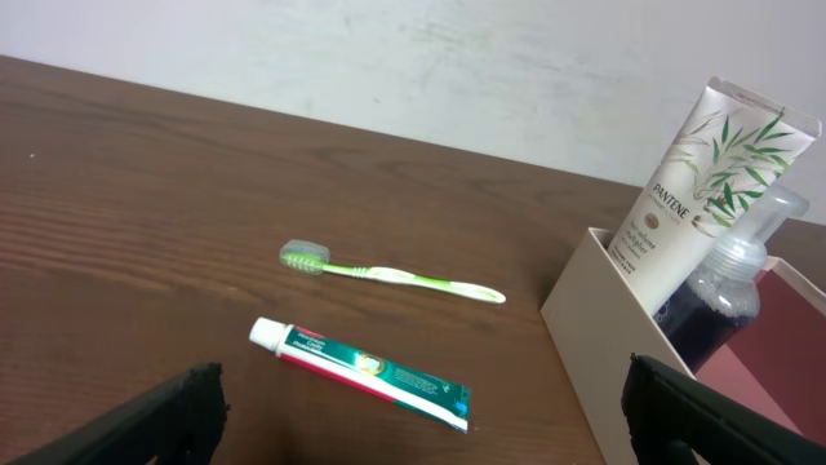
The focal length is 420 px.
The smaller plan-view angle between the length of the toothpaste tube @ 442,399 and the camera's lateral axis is 14 deg.
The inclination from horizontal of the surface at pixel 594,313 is 87 deg.
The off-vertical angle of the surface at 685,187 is 13 deg.
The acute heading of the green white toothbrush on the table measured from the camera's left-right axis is 4 deg.
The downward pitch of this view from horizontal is 34 deg.
